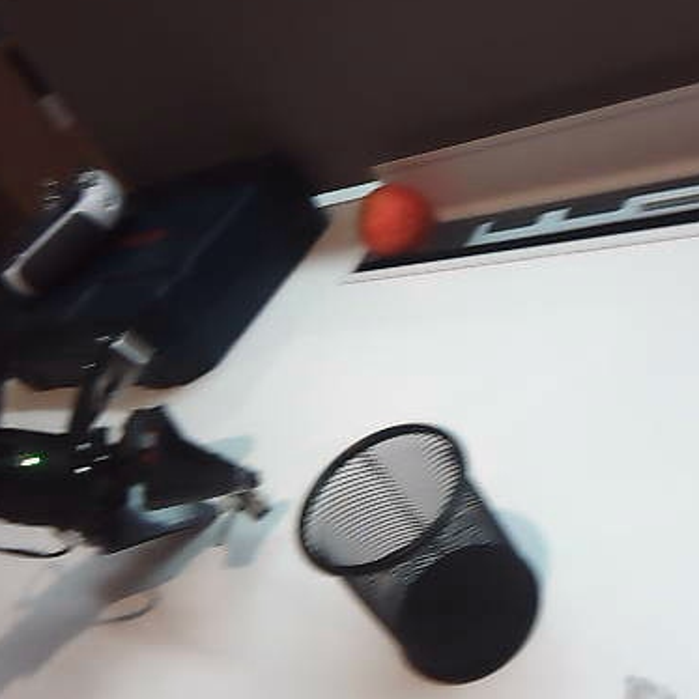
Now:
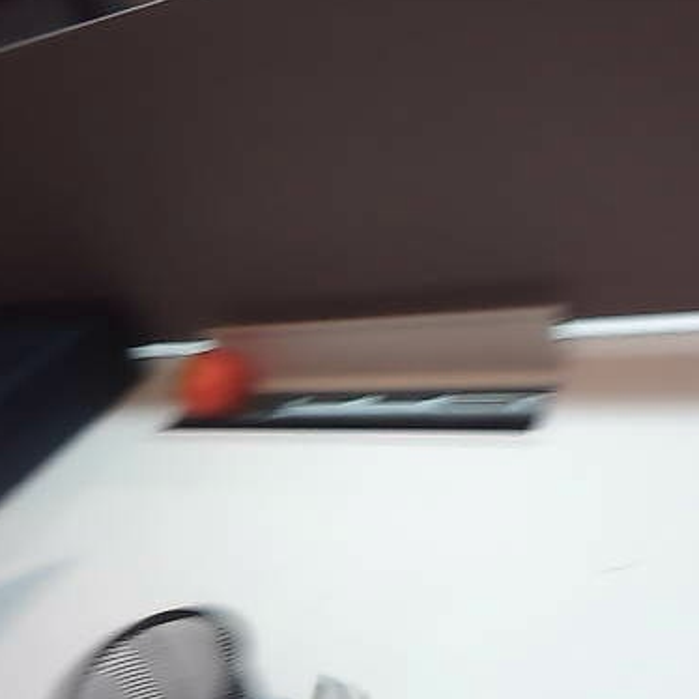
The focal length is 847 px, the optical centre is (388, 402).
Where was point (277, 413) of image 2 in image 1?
[467, 242]
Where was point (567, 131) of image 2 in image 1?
out of view
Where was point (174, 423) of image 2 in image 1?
[360, 267]
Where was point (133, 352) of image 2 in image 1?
[309, 202]
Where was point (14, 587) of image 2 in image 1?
[238, 434]
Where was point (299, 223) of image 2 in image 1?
[462, 26]
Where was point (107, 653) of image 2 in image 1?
[336, 471]
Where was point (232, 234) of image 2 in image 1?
[392, 55]
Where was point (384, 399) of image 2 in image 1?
[578, 208]
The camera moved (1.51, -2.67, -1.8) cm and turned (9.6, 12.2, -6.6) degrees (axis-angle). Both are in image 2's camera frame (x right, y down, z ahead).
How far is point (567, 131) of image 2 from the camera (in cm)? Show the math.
In image 1: out of view, so can't triangulate
Depth by eye ~ 63.1 cm
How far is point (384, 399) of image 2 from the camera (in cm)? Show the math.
In image 1: (578, 208)
Lens distortion: small
Without the rotation = (578, 208) rotated by (-9.6, -12.2, 6.6) degrees = (404, 368)
Shift in y = 368 - 399 = -31 px
Pixels from centre = 368 - 402 = -34 px
Depth = (focal length * move down - pixels from centre * move ahead) / shift = (847 * (-2.67) - (-34) * (-1.8)) / (-31) = (-2261.49 - 61.2) / (-31) = -2322.69 / (-31) = 74.9 cm
